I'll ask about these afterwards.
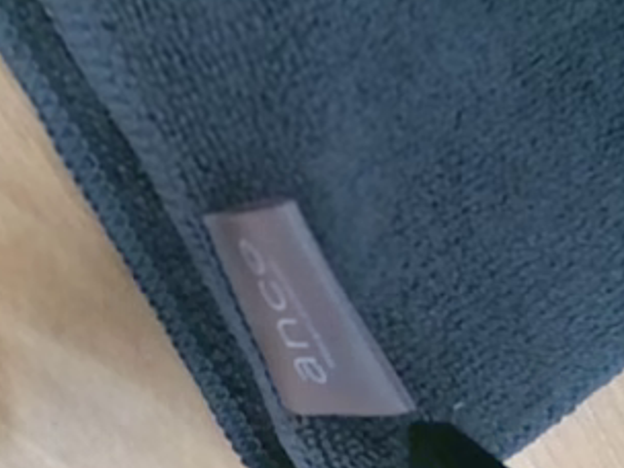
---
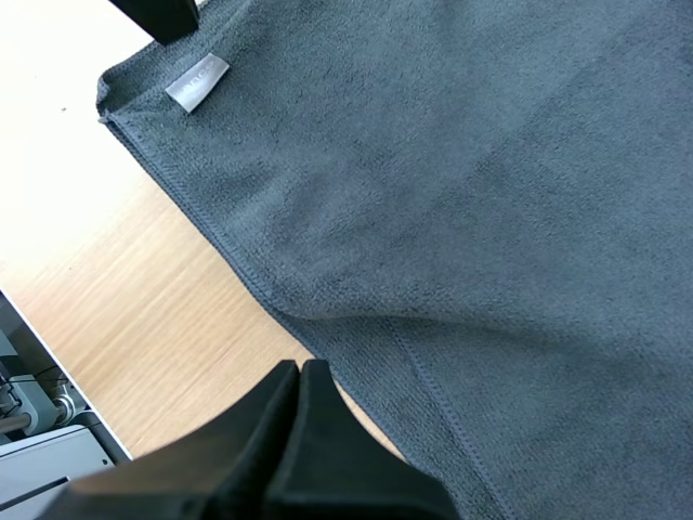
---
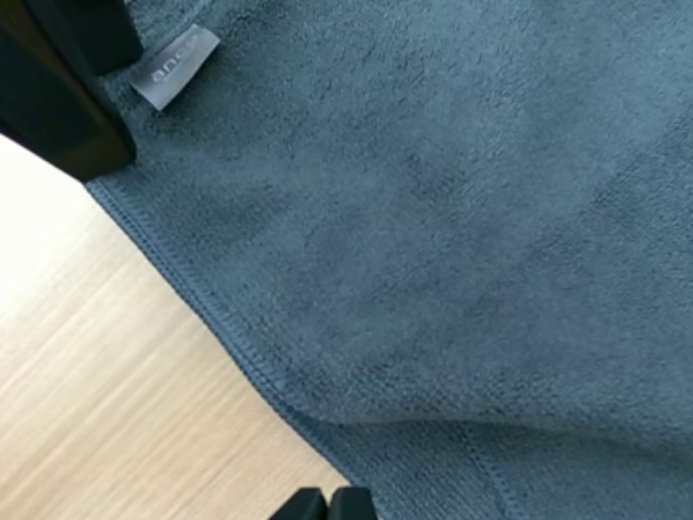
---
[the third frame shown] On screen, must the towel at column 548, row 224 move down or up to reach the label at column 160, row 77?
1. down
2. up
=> 2.
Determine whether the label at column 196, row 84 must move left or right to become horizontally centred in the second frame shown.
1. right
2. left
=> 1.
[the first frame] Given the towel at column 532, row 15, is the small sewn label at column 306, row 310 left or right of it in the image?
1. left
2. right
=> 1.
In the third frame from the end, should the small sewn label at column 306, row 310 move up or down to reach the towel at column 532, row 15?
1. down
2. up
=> 2.
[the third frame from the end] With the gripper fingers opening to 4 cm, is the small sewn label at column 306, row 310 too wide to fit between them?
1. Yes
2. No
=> 2.
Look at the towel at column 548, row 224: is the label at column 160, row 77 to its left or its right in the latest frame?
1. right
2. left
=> 2.
